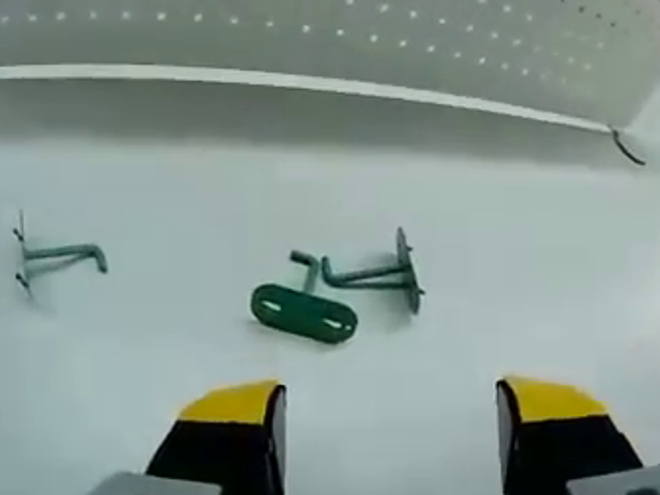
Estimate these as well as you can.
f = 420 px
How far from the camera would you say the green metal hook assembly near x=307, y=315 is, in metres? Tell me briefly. 0.169 m or so.
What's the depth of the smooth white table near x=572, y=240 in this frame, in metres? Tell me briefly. Depth: 0.264 m.
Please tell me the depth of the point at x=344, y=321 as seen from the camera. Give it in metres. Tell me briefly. Estimated at 0.171 m.
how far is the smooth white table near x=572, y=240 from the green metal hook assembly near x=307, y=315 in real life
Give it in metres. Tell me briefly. It comes to 0.208 m.
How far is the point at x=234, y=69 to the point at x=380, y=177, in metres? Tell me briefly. Somewhere around 0.136 m.
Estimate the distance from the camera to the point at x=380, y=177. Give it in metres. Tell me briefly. About 0.259 m.
